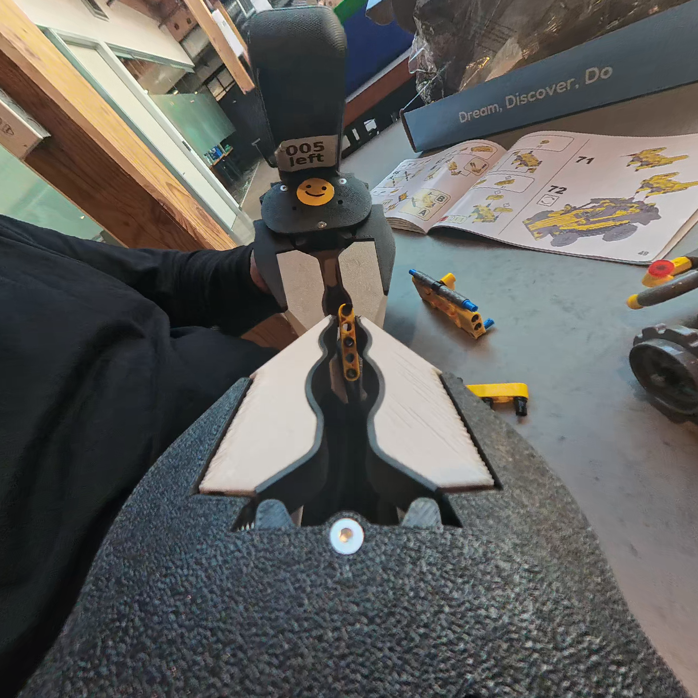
(1) the spot at x=552, y=273 or the spot at x=250, y=229 nearer to camera
Solution: The spot at x=552, y=273.
(2) does the spot at x=119, y=34 sit further than 300 centimetres away from the lens
Yes or no?
Solution: Yes.
(3) Could you work out the distance between the spot at x=181, y=105 and the spot at x=250, y=229?
Solution: Roughly 299.9 centimetres.
